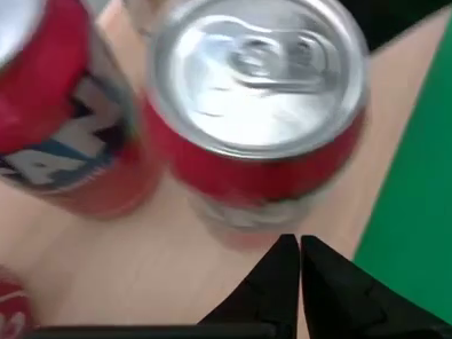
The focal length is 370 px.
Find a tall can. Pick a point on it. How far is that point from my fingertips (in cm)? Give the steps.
Where the fingertips would meet: pixel (299, 251), depth ≈ 11.0 cm
Tall can: pixel (256, 86), depth ≈ 9.2 cm
Ahead = object depth − fingertip depth = 9.2 − 11.0 = -1.8 cm
Right of the fingertips ≈ -1.2 cm
Down from the fingertips ≈ -4.4 cm
Total distance = √(ahead² + right² + down²) = √((-1.8)² + (-1.2)² + (-4.4)²) = 4.9 cm
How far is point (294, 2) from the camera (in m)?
0.099
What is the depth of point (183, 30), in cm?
9.6
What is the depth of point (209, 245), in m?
0.191
